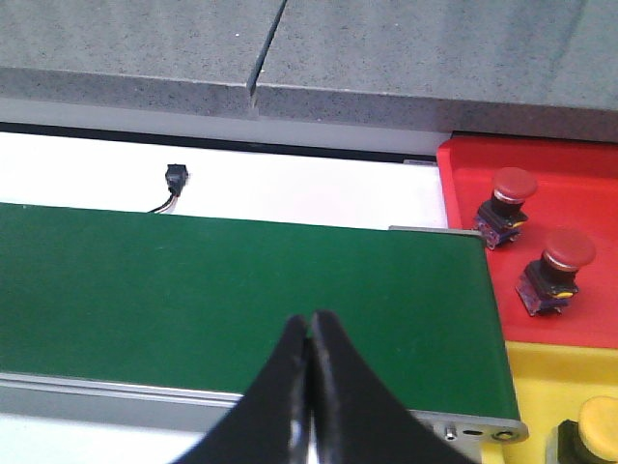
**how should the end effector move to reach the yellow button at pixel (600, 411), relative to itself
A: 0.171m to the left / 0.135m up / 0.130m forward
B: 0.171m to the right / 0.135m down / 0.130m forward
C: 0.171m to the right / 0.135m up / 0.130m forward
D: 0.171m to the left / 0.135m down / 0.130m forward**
B: 0.171m to the right / 0.135m down / 0.130m forward

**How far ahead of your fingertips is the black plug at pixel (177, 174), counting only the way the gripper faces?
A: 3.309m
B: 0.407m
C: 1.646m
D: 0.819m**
B: 0.407m

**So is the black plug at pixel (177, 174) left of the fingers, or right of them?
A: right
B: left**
B: left

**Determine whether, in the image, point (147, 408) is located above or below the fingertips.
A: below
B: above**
A: below

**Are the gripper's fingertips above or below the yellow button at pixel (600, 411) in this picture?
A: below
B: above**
B: above

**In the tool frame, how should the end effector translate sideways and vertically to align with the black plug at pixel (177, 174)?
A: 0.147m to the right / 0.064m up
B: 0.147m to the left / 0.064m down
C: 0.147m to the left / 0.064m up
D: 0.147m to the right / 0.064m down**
B: 0.147m to the left / 0.064m down

